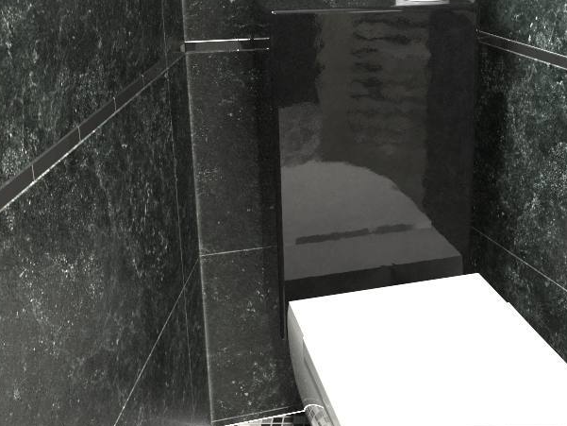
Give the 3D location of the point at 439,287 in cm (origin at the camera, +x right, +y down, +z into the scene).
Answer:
(37, 18, 197)

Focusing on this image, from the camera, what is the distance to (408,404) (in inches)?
59.8

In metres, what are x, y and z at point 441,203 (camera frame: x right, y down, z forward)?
(0.39, -0.02, 2.00)

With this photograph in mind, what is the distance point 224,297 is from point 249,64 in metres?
0.62

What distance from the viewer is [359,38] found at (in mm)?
1805

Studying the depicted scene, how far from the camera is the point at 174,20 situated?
1.87 m

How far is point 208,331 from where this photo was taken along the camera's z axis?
7.45ft

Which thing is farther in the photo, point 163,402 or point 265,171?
point 265,171

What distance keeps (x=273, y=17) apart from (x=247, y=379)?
106 centimetres

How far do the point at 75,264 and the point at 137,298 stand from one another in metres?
0.33

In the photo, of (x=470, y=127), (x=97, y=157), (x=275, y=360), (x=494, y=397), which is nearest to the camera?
(x=97, y=157)

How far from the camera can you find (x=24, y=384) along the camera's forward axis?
1.17 meters

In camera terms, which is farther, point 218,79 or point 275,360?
point 275,360

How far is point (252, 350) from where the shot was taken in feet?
7.61

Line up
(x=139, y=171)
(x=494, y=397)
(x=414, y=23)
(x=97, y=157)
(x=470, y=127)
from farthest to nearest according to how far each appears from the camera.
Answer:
(x=470, y=127)
(x=414, y=23)
(x=139, y=171)
(x=494, y=397)
(x=97, y=157)

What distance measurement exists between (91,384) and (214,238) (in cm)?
79

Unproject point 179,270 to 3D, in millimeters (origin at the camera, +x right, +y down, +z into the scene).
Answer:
(-234, 130, 1981)

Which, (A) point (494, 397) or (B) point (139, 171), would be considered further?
(B) point (139, 171)

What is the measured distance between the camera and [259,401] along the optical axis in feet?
7.83

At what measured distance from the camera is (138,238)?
1655 millimetres

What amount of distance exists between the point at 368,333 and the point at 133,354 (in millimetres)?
469

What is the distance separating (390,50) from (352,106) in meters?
0.15

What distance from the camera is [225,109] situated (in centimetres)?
206
